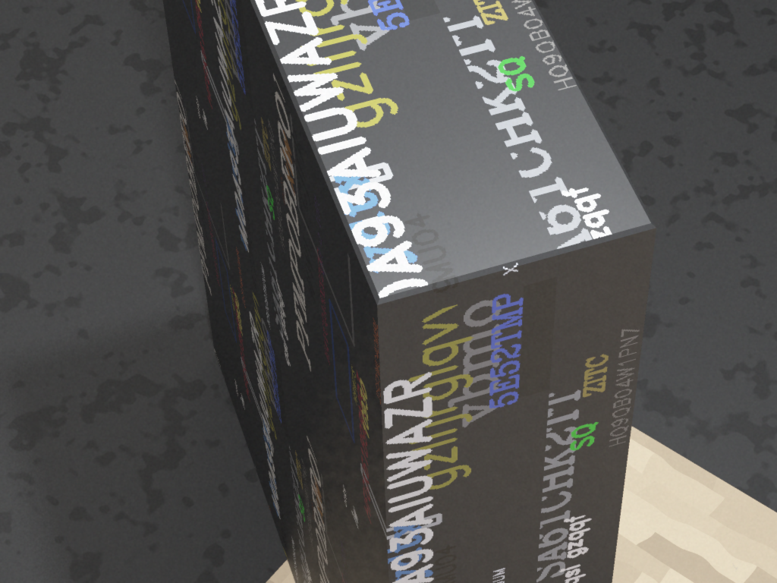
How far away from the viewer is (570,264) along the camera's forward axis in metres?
0.391

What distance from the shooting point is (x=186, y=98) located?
59.3cm

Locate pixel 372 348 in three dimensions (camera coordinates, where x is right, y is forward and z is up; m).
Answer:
(-0.003, 0.399, -0.011)

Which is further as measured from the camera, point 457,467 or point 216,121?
point 216,121

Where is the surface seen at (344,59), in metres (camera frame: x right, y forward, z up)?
(-0.009, 0.418, 0.046)

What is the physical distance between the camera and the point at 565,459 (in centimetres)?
44.5

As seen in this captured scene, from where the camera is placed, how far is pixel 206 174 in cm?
59.4

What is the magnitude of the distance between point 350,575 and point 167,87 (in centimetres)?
31.8

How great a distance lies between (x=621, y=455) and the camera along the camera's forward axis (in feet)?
1.480

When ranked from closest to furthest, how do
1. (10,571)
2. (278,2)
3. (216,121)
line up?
(278,2), (216,121), (10,571)

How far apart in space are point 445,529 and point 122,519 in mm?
246

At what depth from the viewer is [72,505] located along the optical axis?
680mm

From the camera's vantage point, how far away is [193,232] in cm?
74.9

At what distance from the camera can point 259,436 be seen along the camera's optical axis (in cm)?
64.4

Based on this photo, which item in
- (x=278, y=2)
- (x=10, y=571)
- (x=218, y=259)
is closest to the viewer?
(x=278, y=2)

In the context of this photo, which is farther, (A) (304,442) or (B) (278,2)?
(A) (304,442)

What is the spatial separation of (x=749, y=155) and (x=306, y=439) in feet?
0.954

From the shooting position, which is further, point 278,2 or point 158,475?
point 158,475

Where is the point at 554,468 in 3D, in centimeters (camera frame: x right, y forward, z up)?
(3.5, 44.6, -3.8)

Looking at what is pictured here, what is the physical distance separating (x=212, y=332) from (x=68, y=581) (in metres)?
0.098

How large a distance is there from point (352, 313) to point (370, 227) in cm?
2.6

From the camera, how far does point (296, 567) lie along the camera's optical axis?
64.4cm
